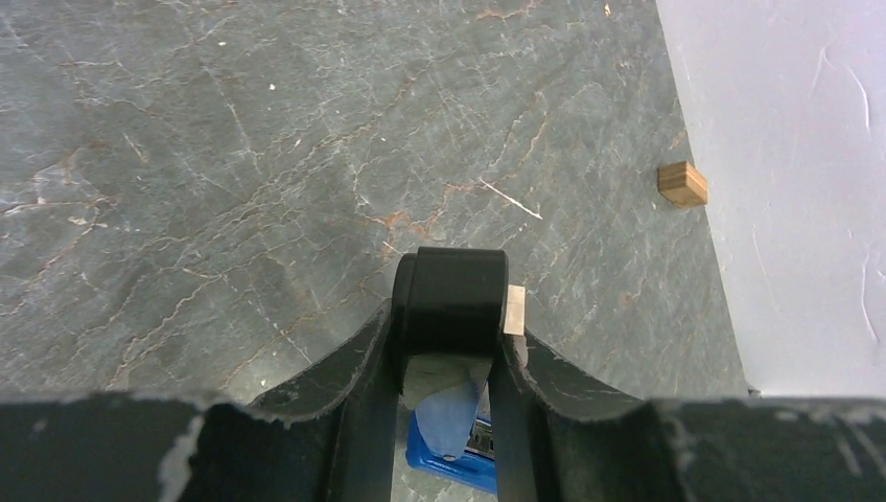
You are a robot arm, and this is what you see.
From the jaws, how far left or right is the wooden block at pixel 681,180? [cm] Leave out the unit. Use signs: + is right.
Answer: +24.6
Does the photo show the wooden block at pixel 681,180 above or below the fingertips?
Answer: above
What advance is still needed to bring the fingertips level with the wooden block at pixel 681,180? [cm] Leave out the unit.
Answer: 27.4
